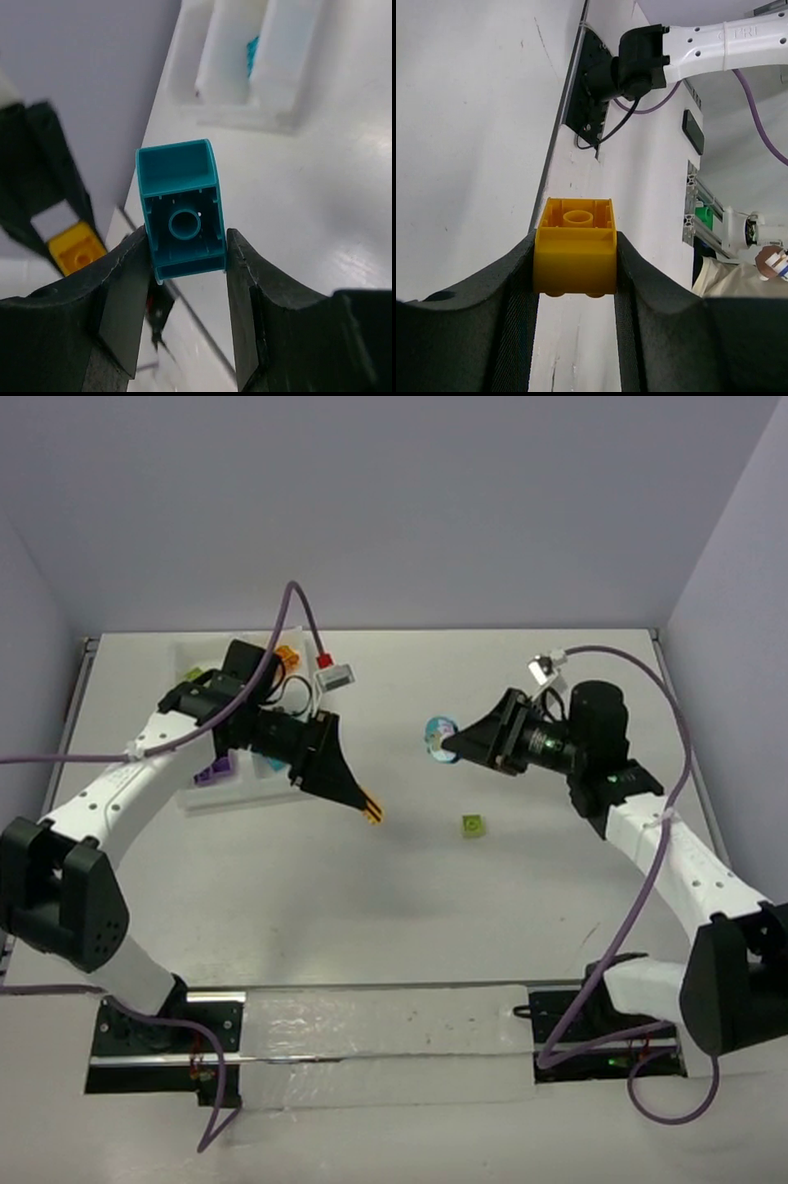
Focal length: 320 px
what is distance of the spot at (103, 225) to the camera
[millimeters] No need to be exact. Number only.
884

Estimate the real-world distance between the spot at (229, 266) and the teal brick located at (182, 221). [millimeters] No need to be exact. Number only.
29

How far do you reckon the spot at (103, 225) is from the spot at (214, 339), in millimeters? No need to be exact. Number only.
516

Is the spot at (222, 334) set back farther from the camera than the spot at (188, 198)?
yes

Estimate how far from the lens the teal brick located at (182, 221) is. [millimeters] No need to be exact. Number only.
136

